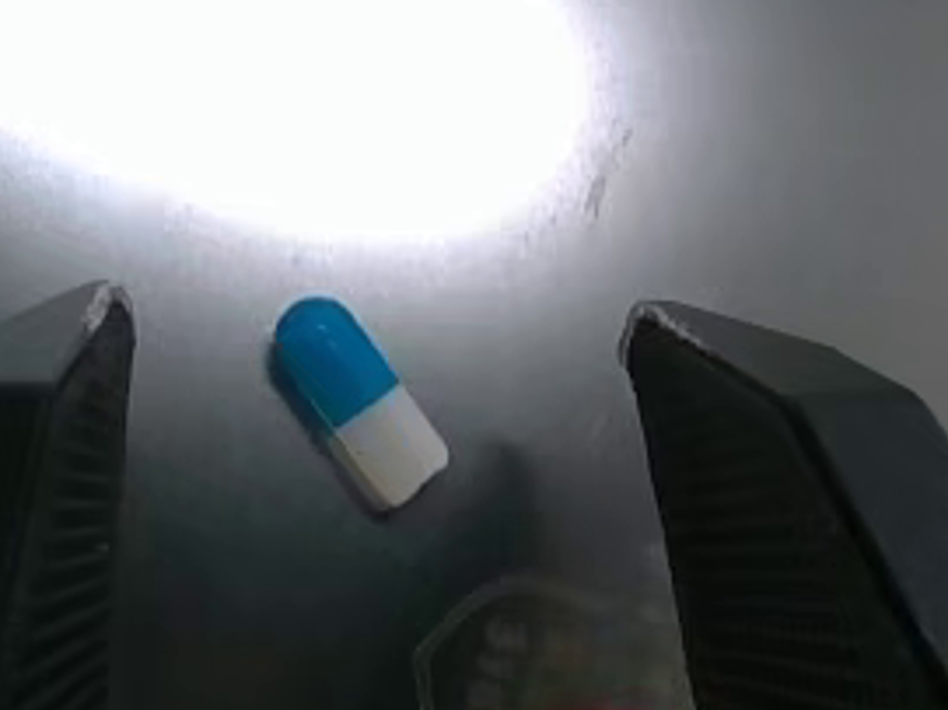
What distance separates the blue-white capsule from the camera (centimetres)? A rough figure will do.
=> 12 cm
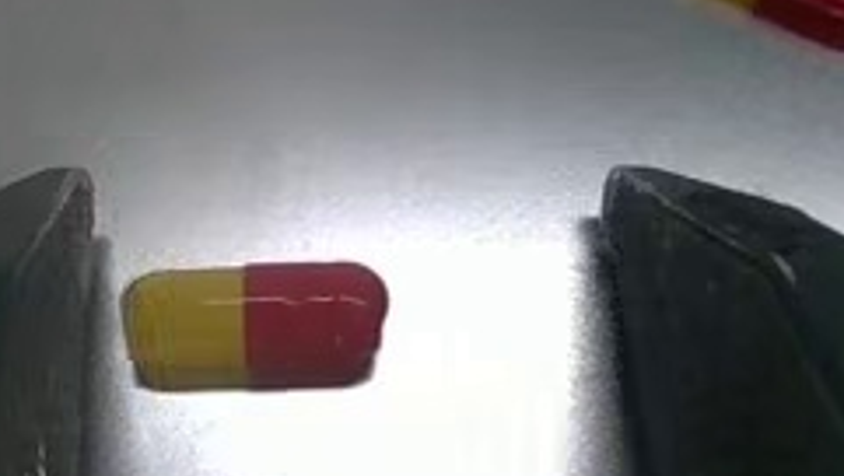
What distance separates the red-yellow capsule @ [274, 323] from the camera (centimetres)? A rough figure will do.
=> 10 cm
